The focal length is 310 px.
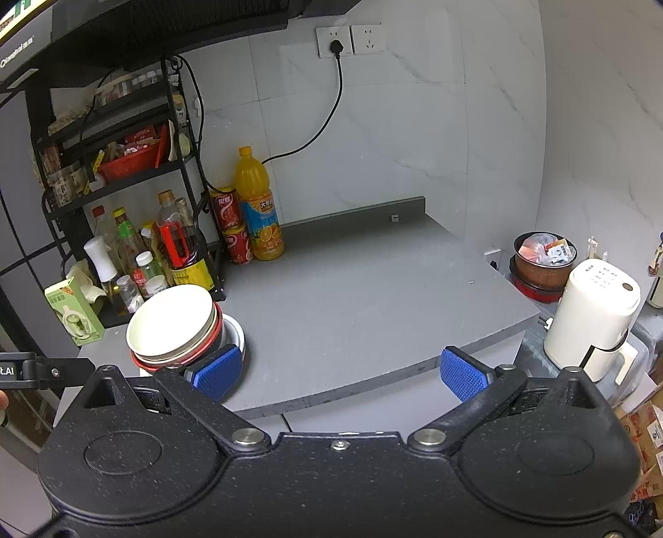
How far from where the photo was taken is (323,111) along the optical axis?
0.677 metres

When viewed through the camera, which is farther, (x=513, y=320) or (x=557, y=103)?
(x=557, y=103)

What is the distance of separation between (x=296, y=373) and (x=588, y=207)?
1017mm

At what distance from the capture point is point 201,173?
0.655m

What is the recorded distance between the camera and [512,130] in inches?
32.15

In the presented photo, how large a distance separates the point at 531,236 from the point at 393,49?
2.394ft

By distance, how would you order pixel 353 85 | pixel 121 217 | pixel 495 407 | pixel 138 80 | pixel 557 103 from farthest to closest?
pixel 557 103 → pixel 353 85 → pixel 121 217 → pixel 138 80 → pixel 495 407

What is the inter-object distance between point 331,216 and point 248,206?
235 mm

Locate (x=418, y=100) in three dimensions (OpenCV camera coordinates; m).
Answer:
(0.209, -0.466, 0.711)

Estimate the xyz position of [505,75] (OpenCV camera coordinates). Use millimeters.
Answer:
(512, -622, 709)

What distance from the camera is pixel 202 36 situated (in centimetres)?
44.4

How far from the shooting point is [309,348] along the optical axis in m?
0.497

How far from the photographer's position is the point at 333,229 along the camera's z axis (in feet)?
2.725

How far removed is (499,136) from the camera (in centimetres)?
81.9

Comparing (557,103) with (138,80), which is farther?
(557,103)

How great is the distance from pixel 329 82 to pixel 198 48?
32.8 cm

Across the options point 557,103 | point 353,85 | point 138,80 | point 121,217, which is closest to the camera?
point 138,80

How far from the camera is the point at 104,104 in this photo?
42.7 cm

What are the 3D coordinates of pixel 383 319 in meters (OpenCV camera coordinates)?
(0.076, 0.076, 0.534)

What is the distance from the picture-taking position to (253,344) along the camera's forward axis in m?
0.518

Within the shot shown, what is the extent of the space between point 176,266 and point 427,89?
0.754 metres

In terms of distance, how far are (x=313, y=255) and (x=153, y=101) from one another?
1.808ft

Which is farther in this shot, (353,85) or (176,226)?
(353,85)
